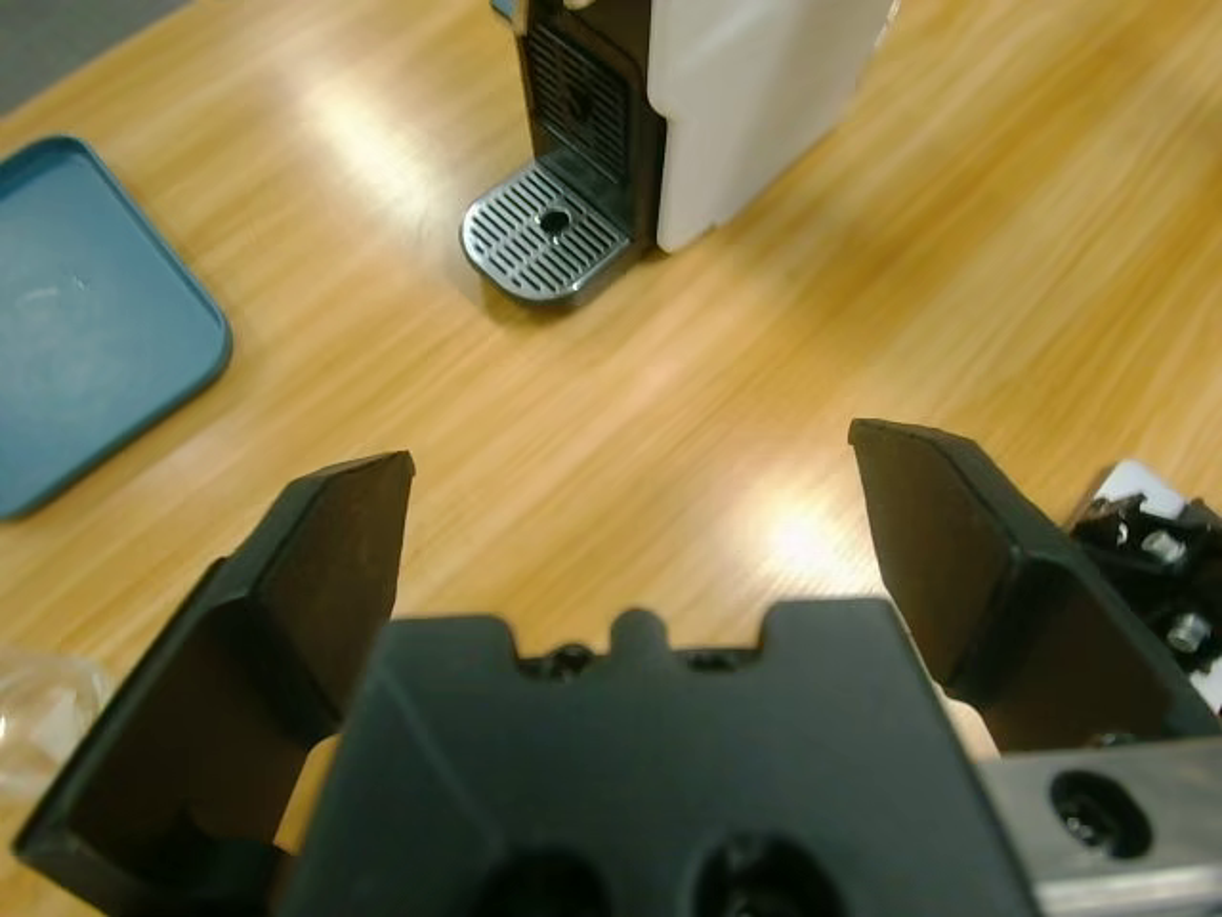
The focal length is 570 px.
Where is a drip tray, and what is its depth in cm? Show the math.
Location: (537, 239)
Endpoints: (486, 197), (594, 287)
Apparent span = √((594 - 486)² + (287 - 197)²) = 141 px
Actual span ≈ 8.5 cm
Distance from the camera = focal length × actual span / apparent span = 570 × 8.5 / 141 = 34.4 cm
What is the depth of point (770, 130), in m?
0.322
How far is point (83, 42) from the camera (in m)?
1.412
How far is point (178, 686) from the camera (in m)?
0.064
